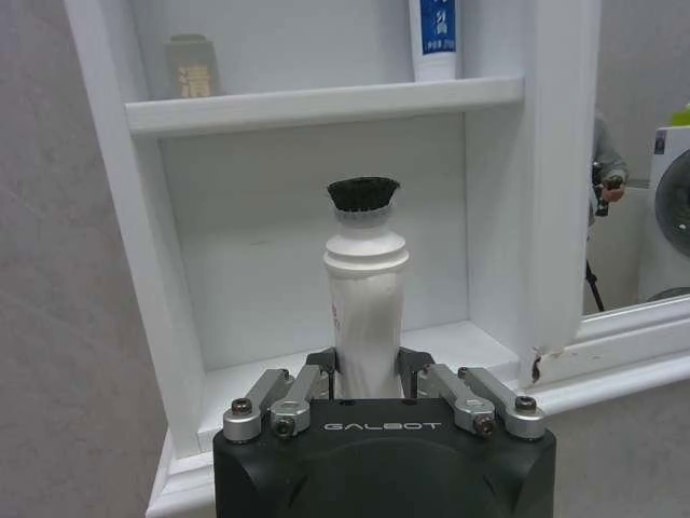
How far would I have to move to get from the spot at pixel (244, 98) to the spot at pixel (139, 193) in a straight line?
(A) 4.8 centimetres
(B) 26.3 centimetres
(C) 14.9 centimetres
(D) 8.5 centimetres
D
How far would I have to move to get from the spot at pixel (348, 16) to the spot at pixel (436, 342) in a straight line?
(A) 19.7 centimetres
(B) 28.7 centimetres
B
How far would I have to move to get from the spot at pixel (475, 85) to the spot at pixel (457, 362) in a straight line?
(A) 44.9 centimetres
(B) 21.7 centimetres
B
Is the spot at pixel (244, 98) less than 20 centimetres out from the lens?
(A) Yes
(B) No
B
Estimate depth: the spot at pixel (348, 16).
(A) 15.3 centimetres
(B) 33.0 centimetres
B
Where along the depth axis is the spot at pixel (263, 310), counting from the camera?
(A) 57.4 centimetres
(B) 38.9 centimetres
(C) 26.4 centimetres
B
